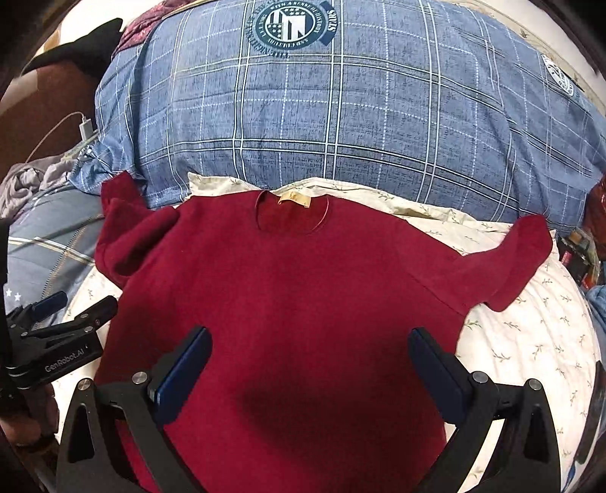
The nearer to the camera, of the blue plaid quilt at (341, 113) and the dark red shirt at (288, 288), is the dark red shirt.
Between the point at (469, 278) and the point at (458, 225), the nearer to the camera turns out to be the point at (469, 278).
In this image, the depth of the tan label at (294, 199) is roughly 31.6cm.
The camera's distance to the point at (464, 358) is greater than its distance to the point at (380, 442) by 4.4cm.
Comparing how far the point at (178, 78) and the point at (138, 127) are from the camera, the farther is the point at (138, 127).
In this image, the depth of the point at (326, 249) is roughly 25.5cm.
